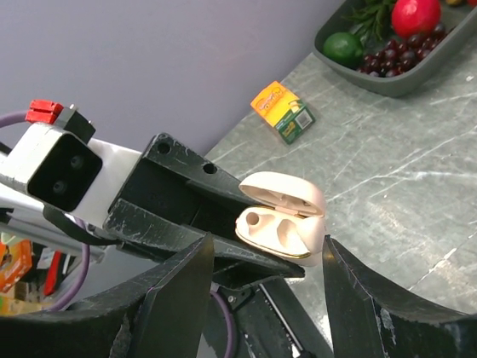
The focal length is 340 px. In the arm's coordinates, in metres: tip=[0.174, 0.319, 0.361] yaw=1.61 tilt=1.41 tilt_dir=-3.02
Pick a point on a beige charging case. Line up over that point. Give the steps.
Beige charging case: pixel (286, 228)
Going straight down, the gripper lands at: (300, 265)
Gap right in the image ~ -0.005 m
Gap up in the image ~ 0.021 m
Image right, in the arm's axes = (cos(yaw), sin(yaw)) = (cos(1.61), sin(1.61)) = (-0.039, 0.999)
Image up, in the arm's axes = (-sin(yaw), cos(yaw)) = (-0.999, -0.039)
Move = gap right * image right + gap up * image up = -0.005 * (-0.039, 0.999) + 0.021 * (-0.999, -0.039) = (-0.021, -0.006) m
Goal = tip + move = (0.174, 0.319) + (-0.021, -0.006) = (0.153, 0.313) m
Length of the move = sqrt((-0.021)**2 + (-0.006)**2) = 0.022 m
Lined up already (within 0.02 m)? 0.022 >= 0.02, so no
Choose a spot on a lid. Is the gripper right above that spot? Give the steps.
Lid: pixel (275, 189)
Going straight down, the gripper lands at: (300, 265)
Gap right in the image ~ -0.002 m
Gap up in the image ~ 0.034 m
Image right, in the arm's axes = (cos(yaw), sin(yaw)) = (cos(1.61), sin(1.61)) = (-0.039, 0.999)
Image up, in the arm's axes = (-sin(yaw), cos(yaw)) = (-0.999, -0.039)
Move = gap right * image right + gap up * image up = -0.002 * (-0.039, 0.999) + 0.034 * (-0.999, -0.039) = (-0.034, -0.003) m
Goal = tip + move = (0.174, 0.319) + (-0.034, -0.003) = (0.140, 0.316) m
Length of the move = sqrt((-0.034)**2 + (-0.003)**2) = 0.034 m
Lined up (within 0.02 m)? 0.034 >= 0.02, so no
